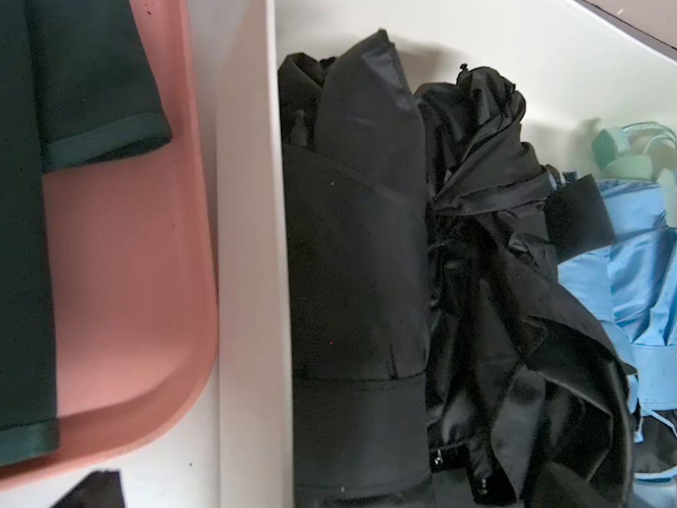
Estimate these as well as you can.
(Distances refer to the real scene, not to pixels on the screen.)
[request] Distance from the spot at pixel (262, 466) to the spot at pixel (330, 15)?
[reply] 16.6cm.
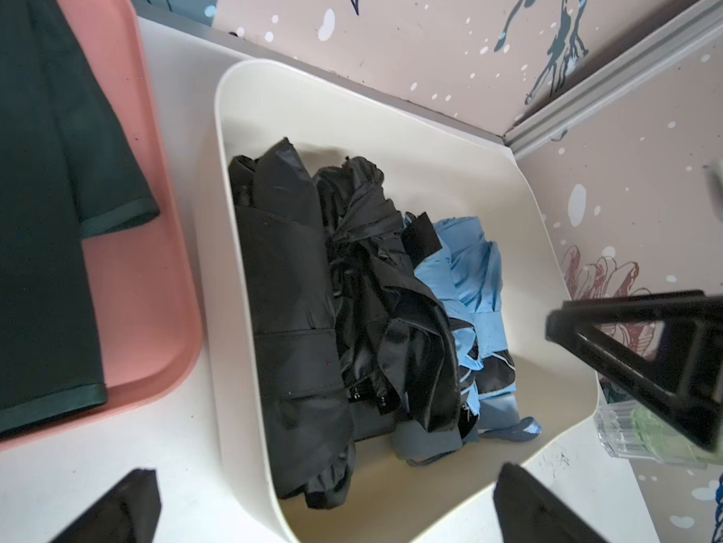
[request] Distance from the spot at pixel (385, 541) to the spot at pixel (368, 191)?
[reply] 18.9cm.
